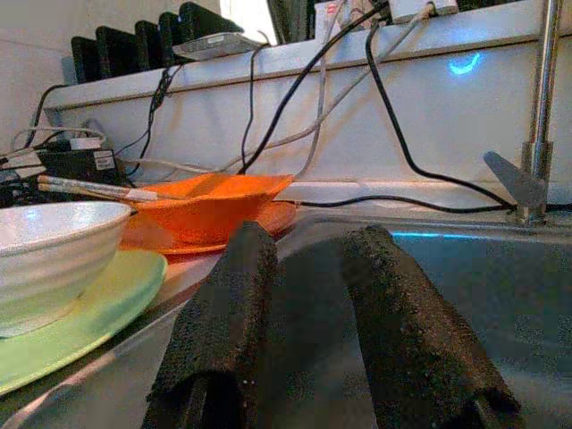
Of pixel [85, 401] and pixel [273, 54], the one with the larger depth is pixel [273, 54].
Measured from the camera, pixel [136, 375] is 19.3 cm away.
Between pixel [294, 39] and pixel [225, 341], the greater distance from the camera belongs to pixel [294, 39].
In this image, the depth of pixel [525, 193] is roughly 36.4 cm.
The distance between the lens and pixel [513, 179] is 36.5 cm.
